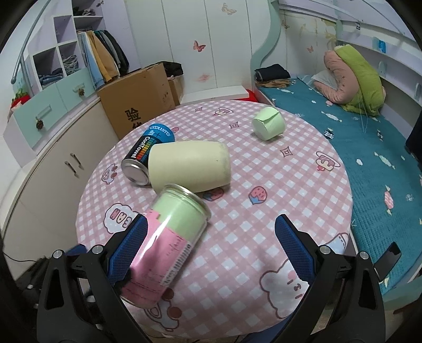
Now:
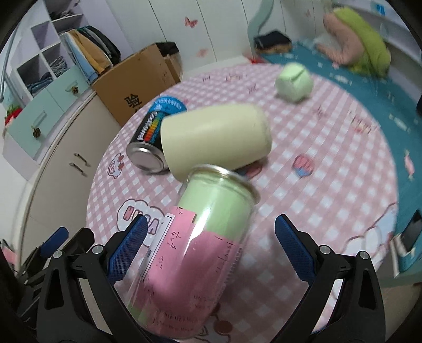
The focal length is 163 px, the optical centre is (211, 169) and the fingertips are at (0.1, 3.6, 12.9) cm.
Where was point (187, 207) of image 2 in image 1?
[157, 210]
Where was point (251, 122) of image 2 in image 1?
[215, 158]
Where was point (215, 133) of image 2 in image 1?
[187, 162]
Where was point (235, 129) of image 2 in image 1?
[202, 161]
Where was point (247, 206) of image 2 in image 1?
[200, 218]
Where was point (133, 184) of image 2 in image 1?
[122, 192]
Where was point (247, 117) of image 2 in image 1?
[213, 153]
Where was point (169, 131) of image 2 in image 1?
[155, 156]
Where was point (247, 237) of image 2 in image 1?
[202, 244]
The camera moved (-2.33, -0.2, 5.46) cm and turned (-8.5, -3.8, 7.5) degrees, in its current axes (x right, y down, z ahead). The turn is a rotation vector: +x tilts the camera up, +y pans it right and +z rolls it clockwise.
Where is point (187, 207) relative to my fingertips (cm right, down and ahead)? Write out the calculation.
Match in image 1: (157, 210)
Lens distortion: too large to triangulate
Estimated depth ~ 10.8 cm
Right of the camera = (x - centre x) * depth / focal length = (187 - 211) * 10.8 / 163 = -1.6 cm
Down from the camera = (y - centre y) * depth / focal length = (207 - 169) * 10.8 / 163 = 2.5 cm
Offset = (right, down, depth) - fingertips = (-1.6, 2.5, 10.8) - (0.1, 3.6, 12.9) = (-1.7, -1.1, -2.1) cm
Is that point where the fingertips would close? maybe
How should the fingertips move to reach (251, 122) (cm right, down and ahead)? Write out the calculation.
Match in image 1: (215, 158)
Lens distortion: too large to triangulate
Estimated depth ~ 14.5 cm
Right of the camera ~ 3.8 cm
Down from the camera ~ -4.5 cm
Offset = (right, down, depth) - fingertips = (3.8, -4.5, 14.5) - (0.1, 3.6, 12.9) = (3.7, -8.1, 1.6) cm
Is that point where the fingertips would close? no
